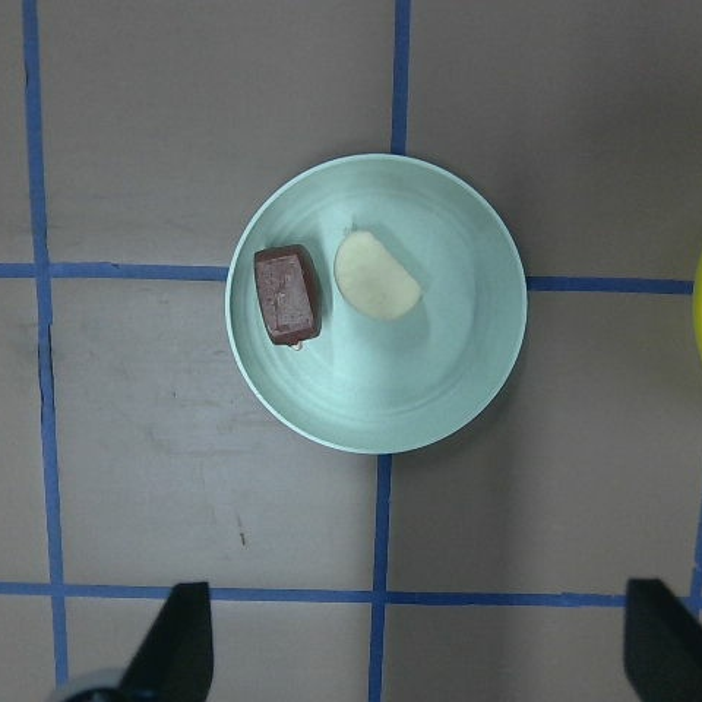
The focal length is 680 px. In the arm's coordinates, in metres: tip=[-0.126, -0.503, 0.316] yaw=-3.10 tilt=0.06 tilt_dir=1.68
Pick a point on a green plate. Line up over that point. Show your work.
Green plate: pixel (375, 386)
Spot straight below the gripper: (376, 358)
Offset right in the picture: about -0.002 m
Offset up in the picture: about -0.021 m
Picture right, in the arm's axes = (cos(yaw), sin(yaw)) = (cos(-3.10), sin(-3.10)) = (-0.999, -0.042)
Picture up, in the arm's axes = (-sin(yaw), cos(yaw)) = (0.042, -0.999)
Move = offset right * picture right + offset up * picture up = -0.002 * (-0.999, -0.042) + (-0.021) * (0.042, -0.999) = (0.001, 0.021) m
Goal = tip + move = (-0.126, -0.503) + (0.001, 0.021) = (-0.125, -0.482) m
Length of the move = sqrt(0.001^2 + 0.021^2) = 0.021 m
Lined up to begin with (within 0.02 m)? 0.021 >= 0.02, so no
